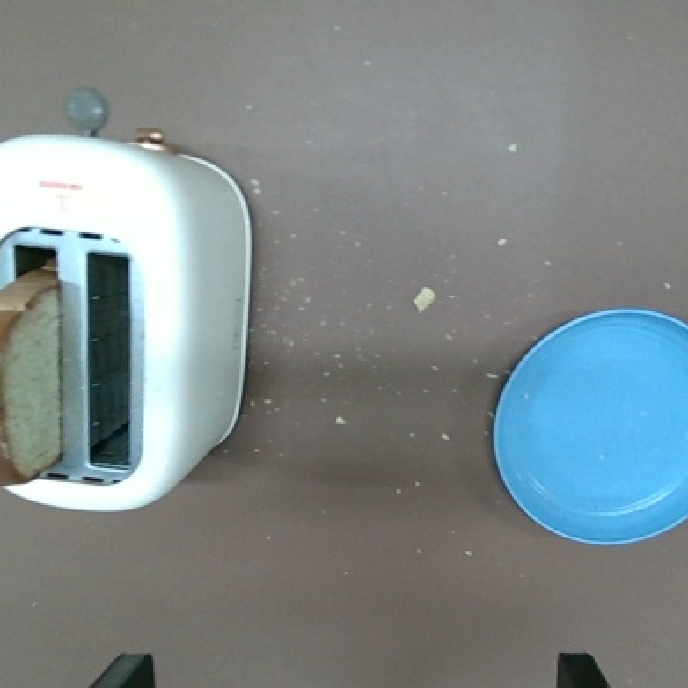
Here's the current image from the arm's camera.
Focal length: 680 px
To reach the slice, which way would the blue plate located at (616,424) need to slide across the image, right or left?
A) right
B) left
B)
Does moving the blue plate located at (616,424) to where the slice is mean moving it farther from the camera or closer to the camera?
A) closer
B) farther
A)
